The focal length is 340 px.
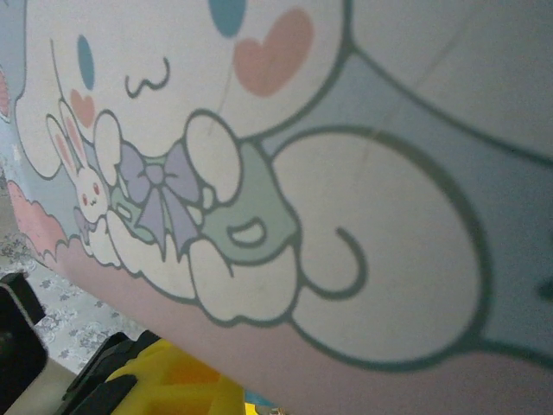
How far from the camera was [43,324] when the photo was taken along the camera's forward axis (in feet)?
1.61

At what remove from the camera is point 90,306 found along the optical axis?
52.8cm

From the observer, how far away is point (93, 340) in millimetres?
529

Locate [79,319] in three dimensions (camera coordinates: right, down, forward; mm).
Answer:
(-310, 175, 519)

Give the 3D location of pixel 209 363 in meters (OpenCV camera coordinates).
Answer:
(-0.014, 0.032, 0.068)

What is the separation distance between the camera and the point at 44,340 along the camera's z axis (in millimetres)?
492

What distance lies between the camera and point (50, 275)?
1.646 feet

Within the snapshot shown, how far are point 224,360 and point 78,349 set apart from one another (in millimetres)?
573

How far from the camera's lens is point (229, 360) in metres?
0.07

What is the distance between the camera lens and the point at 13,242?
0.48m

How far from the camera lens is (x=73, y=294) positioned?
516mm

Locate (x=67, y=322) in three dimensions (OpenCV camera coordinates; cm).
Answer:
(-32.1, 17.7, 51.0)

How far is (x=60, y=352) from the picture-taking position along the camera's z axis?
50.3 cm
